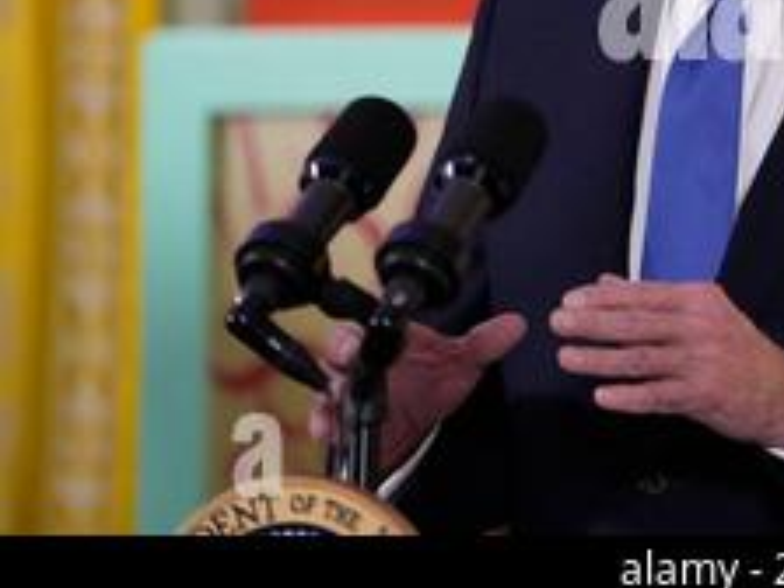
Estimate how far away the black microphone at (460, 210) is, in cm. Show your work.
Edges: (528, 104), (384, 316)
Real span across the view ~ 14.0 cm
Span in the image = sqrt((528 - 384)**2 + (316 - 104)**2) = 256 px
Focal length ~ 13470 px
Depth = focal length * real span / span in the image = 13470 * 14.0 / 256 = 736.6 cm
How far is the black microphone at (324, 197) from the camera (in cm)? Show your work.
Edges: (389, 99), (255, 311)
Real span across the view ~ 13.8 cm
Span in the image = sqrt((389 - 255)**2 + (311 - 99)**2) = 251 px
Depth = focal length * real span / span in the image = 13470 * 13.8 / 251 = 740.6 cm
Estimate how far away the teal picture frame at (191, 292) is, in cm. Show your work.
Edges: (178, 27), (175, 531)
Real span across the view ~ 31.8 cm
Span in the image = sqrt((178 - 175)**2 + (531 - 27)**2) = 504 px
Depth = focal length * real span / span in the image = 13470 * 31.8 / 504 = 849.9 cm
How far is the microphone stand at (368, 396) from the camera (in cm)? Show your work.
Edges: (397, 280), (354, 486)
Real span across the view ~ 11.5 cm
Span in the image = sqrt((397 - 354)**2 + (486 - 280)**2) = 210 px
Depth = focal length * real span / span in the image = 13470 * 11.5 / 210 = 737.6 cm
